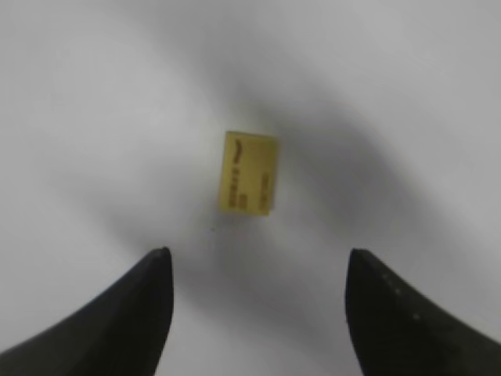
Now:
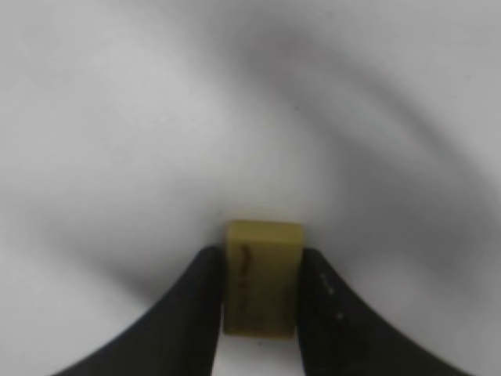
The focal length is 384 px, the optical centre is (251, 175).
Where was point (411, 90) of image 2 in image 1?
[335, 43]
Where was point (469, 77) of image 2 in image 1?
[372, 39]
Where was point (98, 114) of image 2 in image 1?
[124, 31]
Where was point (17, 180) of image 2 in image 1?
[58, 71]
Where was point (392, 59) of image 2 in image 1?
[324, 20]
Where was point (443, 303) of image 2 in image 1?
[351, 201]
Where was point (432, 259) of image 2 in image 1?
[345, 166]
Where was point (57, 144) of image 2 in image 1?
[92, 48]
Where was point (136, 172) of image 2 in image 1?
[145, 76]
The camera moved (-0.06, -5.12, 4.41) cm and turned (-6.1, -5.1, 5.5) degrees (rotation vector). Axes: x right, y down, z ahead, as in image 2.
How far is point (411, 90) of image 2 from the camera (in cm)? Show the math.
Match in image 1: (335, 43)
Lens distortion: small
With the camera's turn undone = (335, 43) rotated by (6.1, 5.1, -5.5) degrees = (360, -18)
Shift in y = -18 - 90 = -108 px
Pixels from centre = -18 - 175 = -193 px
Depth = (focal length × move down - pixels from centre × move ahead) / shift = (384 × (-5.12) - (-193) × 4.41) / (-108) = (-1966.08 - (-851.13)) / (-108) = -1114.95 / (-108) = 10.3 cm
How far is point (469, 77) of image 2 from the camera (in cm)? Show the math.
Match in image 1: (372, 39)
Lens distortion: small
With the camera's turn undone = (372, 39) rotated by (6.1, 5.1, -5.5) degrees = (401, -28)
Shift in y = -28 - 77 = -105 px
Pixels from centre = -28 - 175 = -203 px
Depth = (focal length × move down - pixels from centre × move ahead) / shift = (384 × (-5.12) - (-203) × 4.41) / (-105) = (-1966.08 - (-895.23)) / (-105) = -1070.85 / (-105) = 10.2 cm
